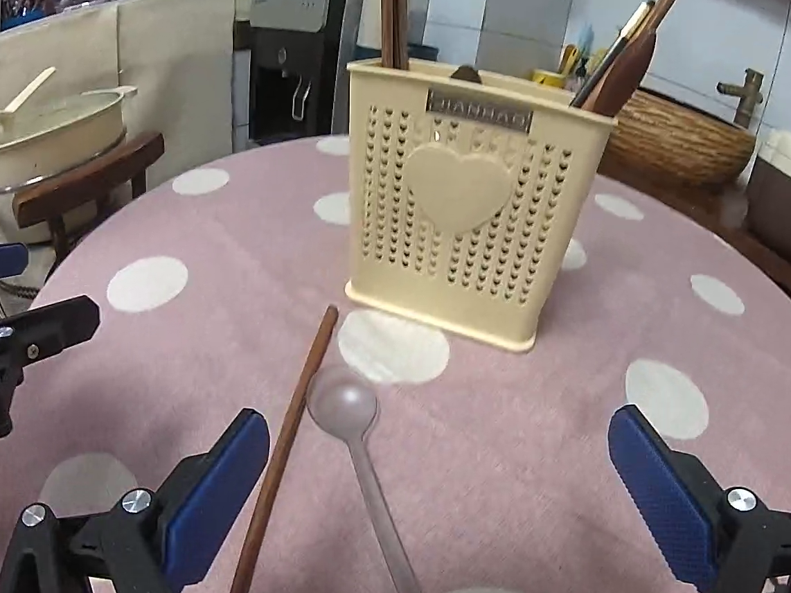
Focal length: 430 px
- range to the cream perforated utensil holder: 22.4 centimeters
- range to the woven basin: 60.3 centimeters
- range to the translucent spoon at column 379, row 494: 17.7 centimeters
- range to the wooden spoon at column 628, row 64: 16.4 centimeters
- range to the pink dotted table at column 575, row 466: 20.2 centimeters
